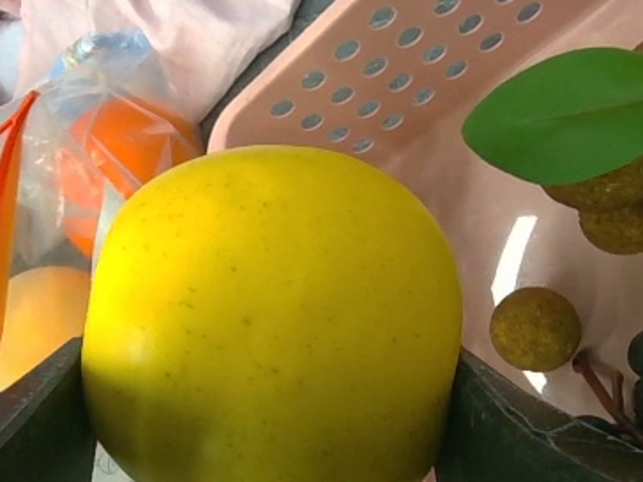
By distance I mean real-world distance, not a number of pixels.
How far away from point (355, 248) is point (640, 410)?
0.11 metres

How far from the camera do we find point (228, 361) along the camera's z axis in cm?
10.8

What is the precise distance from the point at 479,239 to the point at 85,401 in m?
0.17

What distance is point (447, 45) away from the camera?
233mm

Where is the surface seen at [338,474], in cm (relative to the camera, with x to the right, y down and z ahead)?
(0.3, 3.8, 11.1)

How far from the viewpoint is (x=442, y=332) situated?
4.70 inches

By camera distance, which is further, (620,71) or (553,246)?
(553,246)

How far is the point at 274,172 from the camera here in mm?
119

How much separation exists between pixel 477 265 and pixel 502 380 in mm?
141

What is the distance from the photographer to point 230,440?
10.8 cm

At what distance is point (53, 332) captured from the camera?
1.042 feet

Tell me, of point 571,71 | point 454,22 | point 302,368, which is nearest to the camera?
point 302,368

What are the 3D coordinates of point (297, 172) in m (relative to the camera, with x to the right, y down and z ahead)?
(-0.004, -0.012, 0.120)

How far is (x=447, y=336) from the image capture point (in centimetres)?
12.1

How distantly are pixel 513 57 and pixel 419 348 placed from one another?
0.548 ft

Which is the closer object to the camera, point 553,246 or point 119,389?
point 119,389

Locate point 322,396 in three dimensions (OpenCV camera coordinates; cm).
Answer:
(0.0, 2.5, 10.9)

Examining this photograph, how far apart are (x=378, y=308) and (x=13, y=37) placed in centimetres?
45.5

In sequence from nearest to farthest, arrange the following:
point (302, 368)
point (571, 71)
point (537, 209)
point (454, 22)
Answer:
point (302, 368) → point (571, 71) → point (454, 22) → point (537, 209)

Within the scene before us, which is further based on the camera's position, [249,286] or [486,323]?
[486,323]

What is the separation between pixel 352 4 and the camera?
20.5 centimetres

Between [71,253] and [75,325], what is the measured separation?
0.123 ft

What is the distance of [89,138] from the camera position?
32.3 cm
